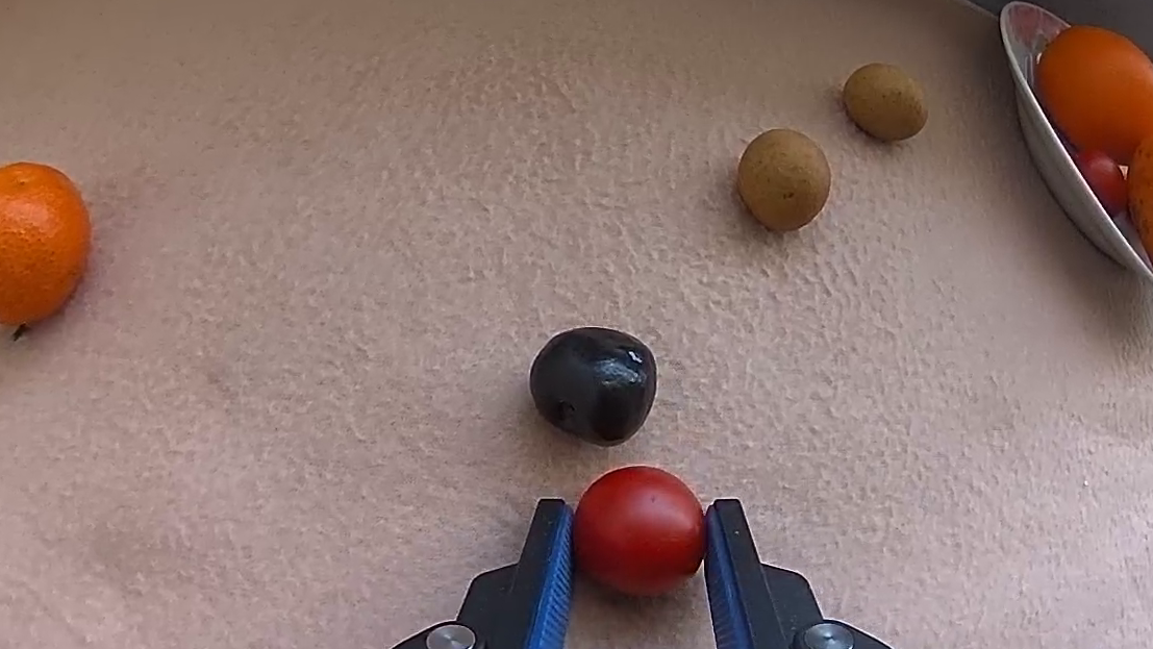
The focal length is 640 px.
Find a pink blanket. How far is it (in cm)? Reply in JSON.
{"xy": [377, 129], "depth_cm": 14.2}
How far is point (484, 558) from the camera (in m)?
0.115
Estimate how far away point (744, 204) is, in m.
0.168
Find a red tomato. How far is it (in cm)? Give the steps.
Pixel: (637, 528)
Endpoints: (572, 530), (703, 530)
Size in pixels = 703 - 572 = 131 px
True size ≈ 2.4 cm
Depth = focal length * true size / size in pixels = 640 * 2.4 / 131 = 11.7 cm
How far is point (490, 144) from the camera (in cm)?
15.1
